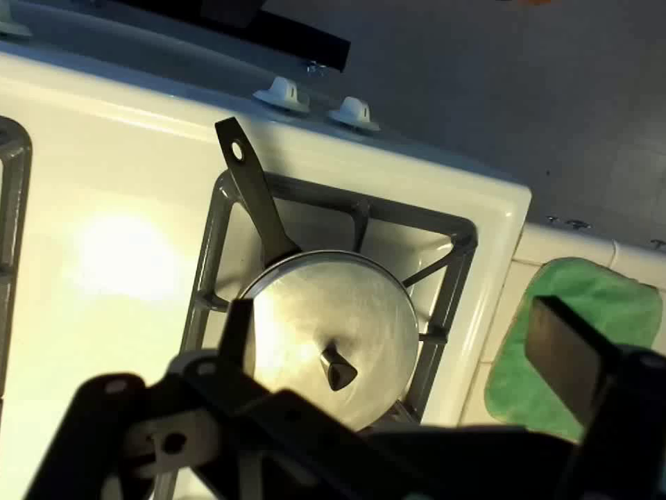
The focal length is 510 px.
What's nearer the camera in this picture, pixel <663, 438> or pixel <93, 262>?
Answer: pixel <663, 438>
What's the distance to pixel <612, 144> from the camera position, in mm? A rough figure will do.
Answer: 1771
Check whether the distance from the camera to pixel <79, 122> is below 170 mm. True or false?
Answer: False.
